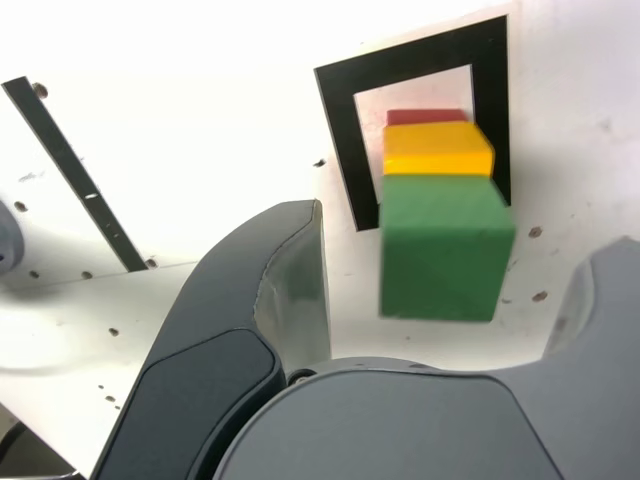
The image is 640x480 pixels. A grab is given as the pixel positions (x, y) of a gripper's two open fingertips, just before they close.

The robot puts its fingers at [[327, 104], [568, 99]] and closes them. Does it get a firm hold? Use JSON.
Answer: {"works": false, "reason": "misses"}

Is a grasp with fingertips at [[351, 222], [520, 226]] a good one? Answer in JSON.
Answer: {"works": true}

